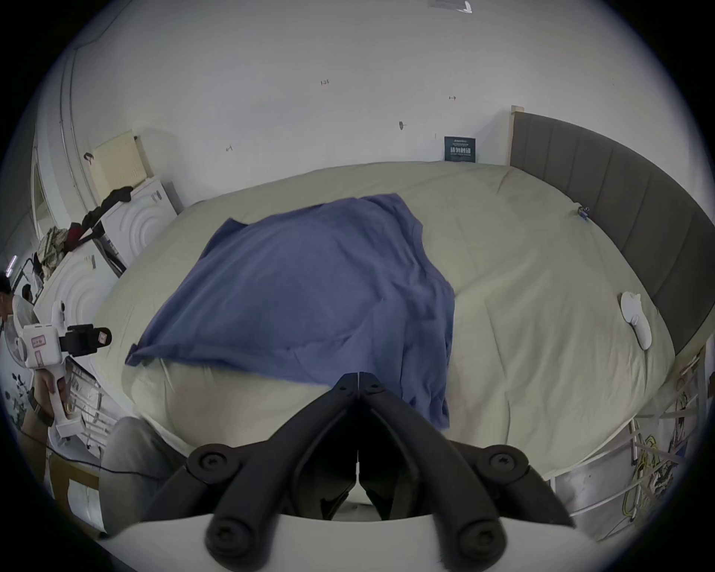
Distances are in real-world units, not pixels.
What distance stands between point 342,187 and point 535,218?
0.61 m

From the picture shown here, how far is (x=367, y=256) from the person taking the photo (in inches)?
14.44

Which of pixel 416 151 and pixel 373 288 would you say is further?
pixel 416 151

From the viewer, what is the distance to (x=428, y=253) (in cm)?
37.7

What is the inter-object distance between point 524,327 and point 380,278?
236 mm

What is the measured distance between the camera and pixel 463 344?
0.806ft

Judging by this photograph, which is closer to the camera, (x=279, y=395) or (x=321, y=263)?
(x=279, y=395)

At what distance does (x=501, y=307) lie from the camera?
0.27m

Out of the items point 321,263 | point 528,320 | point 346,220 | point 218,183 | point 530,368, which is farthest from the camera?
point 218,183

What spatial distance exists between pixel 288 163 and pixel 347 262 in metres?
0.98

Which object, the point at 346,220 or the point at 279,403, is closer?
the point at 279,403

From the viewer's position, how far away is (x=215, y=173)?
103.2 centimetres

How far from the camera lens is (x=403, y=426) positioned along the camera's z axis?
0.06 m

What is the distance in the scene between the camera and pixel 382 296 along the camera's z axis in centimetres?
30.7

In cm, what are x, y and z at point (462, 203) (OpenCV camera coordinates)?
(27.9, -22.3, 49.3)

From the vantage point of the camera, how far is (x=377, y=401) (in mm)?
79

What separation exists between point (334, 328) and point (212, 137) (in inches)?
54.64

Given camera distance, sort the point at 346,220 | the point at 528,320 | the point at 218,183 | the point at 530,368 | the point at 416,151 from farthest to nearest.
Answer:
the point at 218,183
the point at 416,151
the point at 346,220
the point at 528,320
the point at 530,368

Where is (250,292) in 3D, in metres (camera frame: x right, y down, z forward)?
(-0.191, 0.011, 0.346)

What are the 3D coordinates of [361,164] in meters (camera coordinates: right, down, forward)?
(0.019, -0.603, 0.933)

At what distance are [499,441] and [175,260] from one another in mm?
899

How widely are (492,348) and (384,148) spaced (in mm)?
1050

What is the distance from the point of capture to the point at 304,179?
86.9 cm
